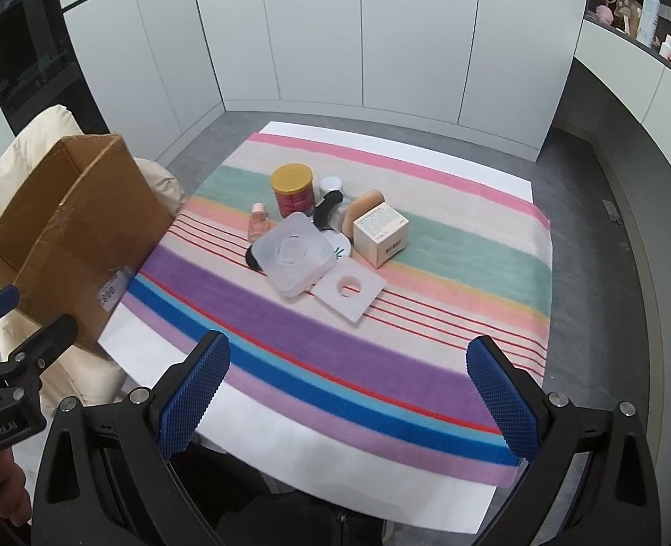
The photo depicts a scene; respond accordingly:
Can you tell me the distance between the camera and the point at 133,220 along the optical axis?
35.0 cm

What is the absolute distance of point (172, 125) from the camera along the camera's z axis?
1.17 m

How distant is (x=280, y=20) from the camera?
0.95 metres

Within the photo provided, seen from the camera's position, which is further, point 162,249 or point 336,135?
point 336,135

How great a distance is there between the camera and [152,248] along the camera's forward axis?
1.331 feet

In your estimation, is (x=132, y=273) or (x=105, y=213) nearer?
(x=105, y=213)

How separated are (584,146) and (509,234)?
1746 mm

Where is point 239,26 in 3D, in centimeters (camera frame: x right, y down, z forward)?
(-51.4, -124.7, 102.5)

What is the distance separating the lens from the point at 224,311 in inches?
13.27

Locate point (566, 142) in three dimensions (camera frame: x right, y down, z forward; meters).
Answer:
(1.418, -0.767, 1.215)

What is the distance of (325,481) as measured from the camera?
0.770 ft

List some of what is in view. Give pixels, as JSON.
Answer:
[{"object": "open brown cardboard box", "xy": [69, 234]}]

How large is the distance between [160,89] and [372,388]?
148.0cm

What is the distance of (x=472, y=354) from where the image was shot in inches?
4.15

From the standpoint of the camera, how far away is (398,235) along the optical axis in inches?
12.83

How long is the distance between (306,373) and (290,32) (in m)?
1.42

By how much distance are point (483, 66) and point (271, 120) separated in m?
1.10

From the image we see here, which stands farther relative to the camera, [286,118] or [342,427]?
[286,118]
